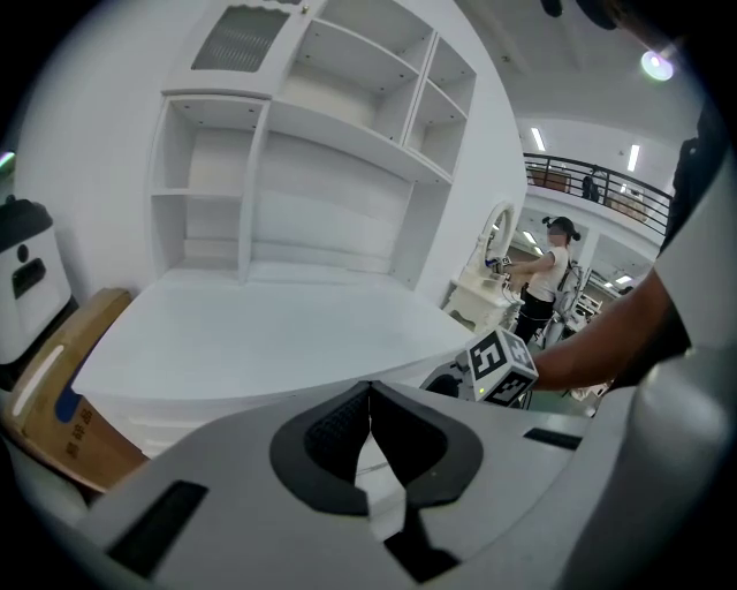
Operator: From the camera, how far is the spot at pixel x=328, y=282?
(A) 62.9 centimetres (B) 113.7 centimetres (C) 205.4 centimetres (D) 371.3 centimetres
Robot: A
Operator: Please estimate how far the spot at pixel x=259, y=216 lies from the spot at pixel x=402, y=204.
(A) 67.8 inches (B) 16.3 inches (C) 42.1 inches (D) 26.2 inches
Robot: D
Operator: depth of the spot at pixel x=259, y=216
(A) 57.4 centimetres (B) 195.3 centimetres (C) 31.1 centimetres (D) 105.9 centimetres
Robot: A
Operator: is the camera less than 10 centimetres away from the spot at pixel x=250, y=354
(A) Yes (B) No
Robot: B
